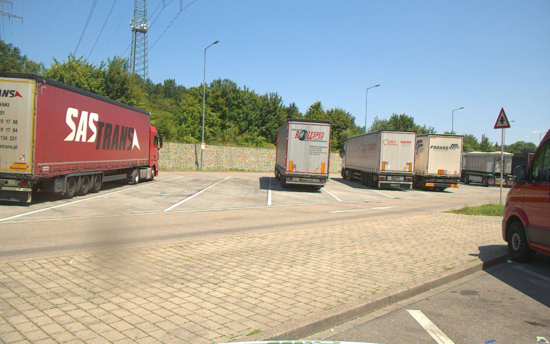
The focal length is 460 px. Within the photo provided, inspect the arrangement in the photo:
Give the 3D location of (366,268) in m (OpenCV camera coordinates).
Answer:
(1.26, 1.37, 6.70)

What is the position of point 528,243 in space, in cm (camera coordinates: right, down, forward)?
(420, 119, 780)

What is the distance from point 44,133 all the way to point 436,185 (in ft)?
86.1

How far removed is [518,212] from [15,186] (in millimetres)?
14373

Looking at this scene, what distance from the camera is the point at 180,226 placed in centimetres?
1145

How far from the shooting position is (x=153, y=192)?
2199cm

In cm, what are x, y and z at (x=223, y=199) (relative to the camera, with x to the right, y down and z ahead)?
(-248, 126, 2036)

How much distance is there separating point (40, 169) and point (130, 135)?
9452 mm

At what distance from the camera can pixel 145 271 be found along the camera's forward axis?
6.08 metres

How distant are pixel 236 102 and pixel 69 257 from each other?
5154cm

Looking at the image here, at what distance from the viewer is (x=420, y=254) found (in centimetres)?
781

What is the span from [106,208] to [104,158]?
18.6 feet

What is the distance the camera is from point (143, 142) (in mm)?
26638

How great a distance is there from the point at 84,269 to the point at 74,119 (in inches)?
504

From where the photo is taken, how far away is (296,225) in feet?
39.4

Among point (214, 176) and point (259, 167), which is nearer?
point (214, 176)

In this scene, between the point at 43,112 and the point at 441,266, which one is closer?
the point at 441,266

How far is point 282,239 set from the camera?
29.2ft

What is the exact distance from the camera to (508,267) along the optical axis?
755cm

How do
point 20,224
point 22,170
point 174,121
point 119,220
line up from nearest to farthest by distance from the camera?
point 20,224
point 119,220
point 22,170
point 174,121

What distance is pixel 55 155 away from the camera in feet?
52.6

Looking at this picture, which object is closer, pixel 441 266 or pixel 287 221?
pixel 441 266

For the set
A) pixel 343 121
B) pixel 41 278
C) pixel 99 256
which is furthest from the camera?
pixel 343 121
